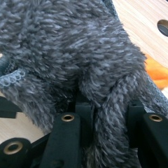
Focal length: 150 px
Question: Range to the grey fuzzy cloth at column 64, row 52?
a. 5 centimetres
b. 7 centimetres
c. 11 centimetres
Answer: b.

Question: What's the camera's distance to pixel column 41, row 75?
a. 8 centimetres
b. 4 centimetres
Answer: a.

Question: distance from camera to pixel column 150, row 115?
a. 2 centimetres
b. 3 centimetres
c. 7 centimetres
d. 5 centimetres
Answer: c.

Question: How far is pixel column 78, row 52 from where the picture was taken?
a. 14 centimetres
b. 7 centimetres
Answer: b.

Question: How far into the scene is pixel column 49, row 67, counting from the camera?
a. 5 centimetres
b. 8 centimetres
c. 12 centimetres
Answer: b.

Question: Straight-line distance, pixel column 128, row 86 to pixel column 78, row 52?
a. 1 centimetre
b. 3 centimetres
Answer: b.

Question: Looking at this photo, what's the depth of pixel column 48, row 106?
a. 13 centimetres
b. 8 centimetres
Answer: b.

